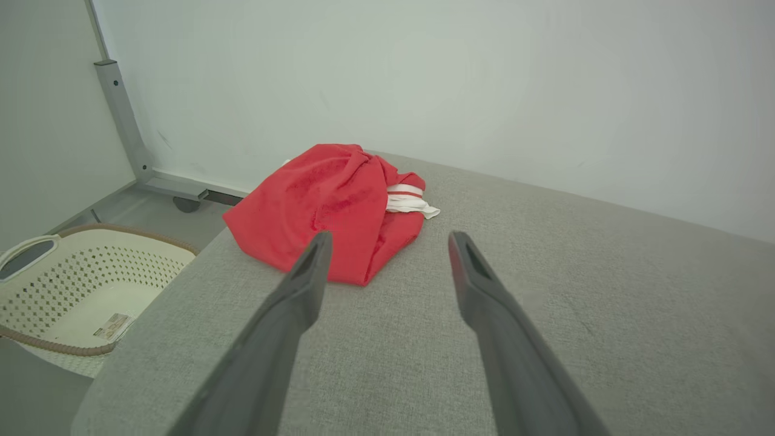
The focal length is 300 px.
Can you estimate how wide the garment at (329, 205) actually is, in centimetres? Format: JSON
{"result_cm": 15.1}
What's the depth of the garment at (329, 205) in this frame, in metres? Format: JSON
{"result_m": 0.274}
